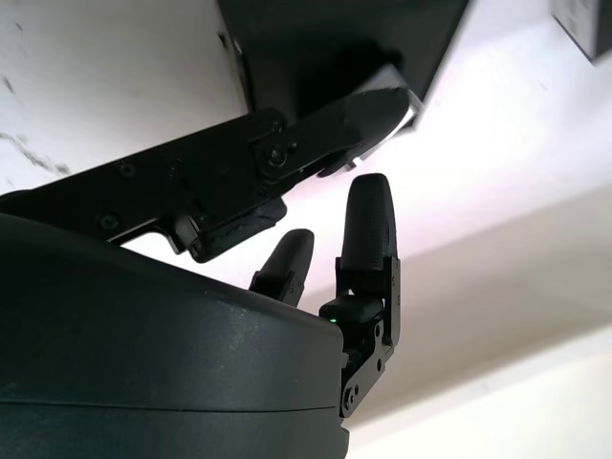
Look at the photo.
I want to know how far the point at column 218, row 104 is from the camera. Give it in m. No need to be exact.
0.18
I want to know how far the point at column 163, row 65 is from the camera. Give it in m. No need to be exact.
0.16
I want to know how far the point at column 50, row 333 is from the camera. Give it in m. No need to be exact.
0.05
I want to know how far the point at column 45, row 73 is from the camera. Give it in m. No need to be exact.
0.14
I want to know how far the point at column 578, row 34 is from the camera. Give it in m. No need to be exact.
0.19
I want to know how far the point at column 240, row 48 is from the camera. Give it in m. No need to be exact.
0.12
